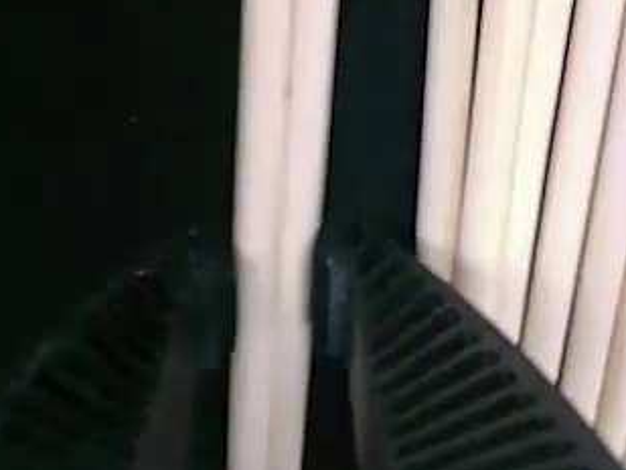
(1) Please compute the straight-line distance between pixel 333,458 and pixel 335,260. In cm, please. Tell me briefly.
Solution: About 3.8 cm.
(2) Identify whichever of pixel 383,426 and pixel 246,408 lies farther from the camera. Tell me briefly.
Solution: Pixel 246,408 lies farther out.
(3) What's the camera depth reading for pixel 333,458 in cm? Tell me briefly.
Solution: Looks like 14.3 cm.
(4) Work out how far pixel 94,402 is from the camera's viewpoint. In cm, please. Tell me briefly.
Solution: Depth: 9.9 cm.
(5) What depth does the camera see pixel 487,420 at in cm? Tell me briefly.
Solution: Pixel 487,420 sits about 9.8 cm away.
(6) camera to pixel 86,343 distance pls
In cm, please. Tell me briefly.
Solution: I'd estimate 10.6 cm.
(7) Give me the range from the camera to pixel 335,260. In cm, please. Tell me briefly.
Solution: Somewhere near 12.0 cm.
